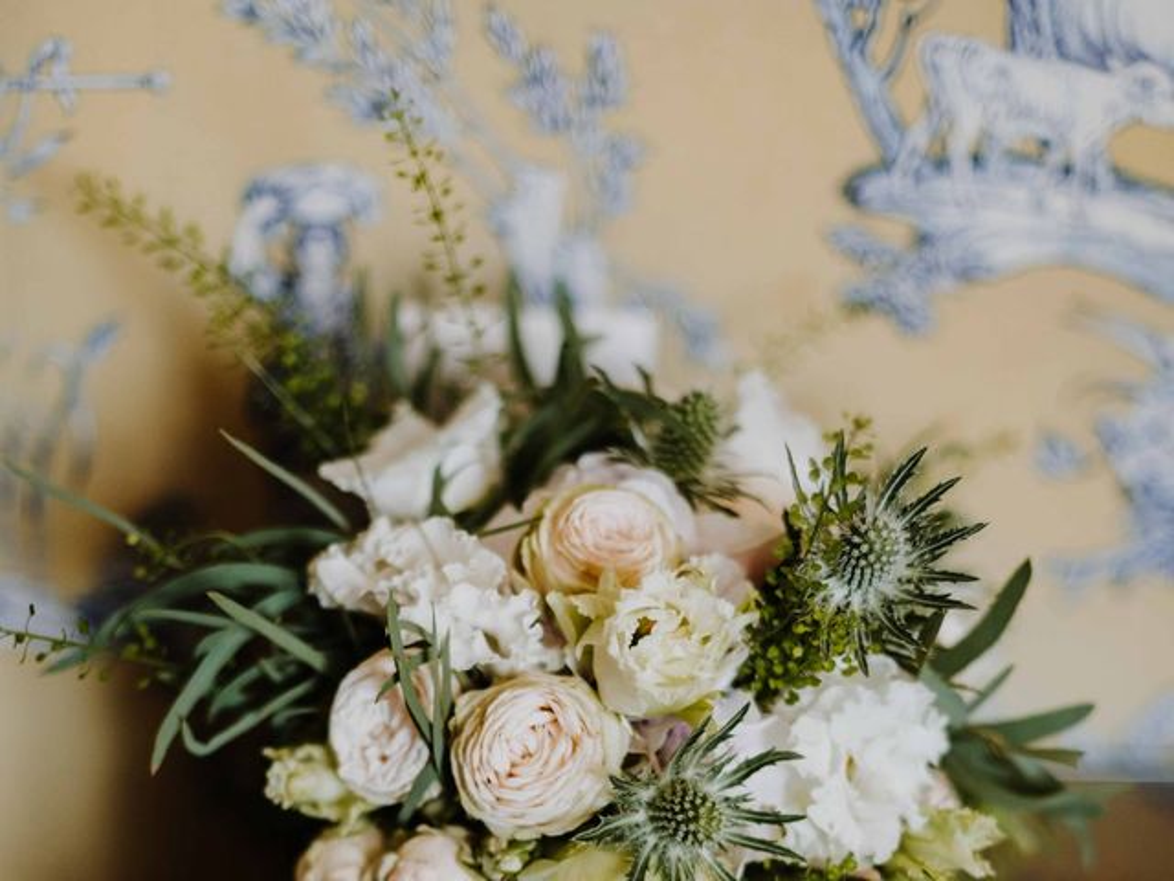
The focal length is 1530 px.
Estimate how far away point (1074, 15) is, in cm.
61.3
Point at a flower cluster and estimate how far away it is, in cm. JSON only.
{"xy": [558, 558], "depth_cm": 49.8}
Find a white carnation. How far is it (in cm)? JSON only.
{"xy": [439, 591], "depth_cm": 49.1}
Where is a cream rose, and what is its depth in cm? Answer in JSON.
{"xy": [663, 639], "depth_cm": 46.7}
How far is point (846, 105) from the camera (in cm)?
62.8
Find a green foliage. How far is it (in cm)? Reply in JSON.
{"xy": [252, 329], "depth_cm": 57.5}
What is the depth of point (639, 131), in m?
0.63
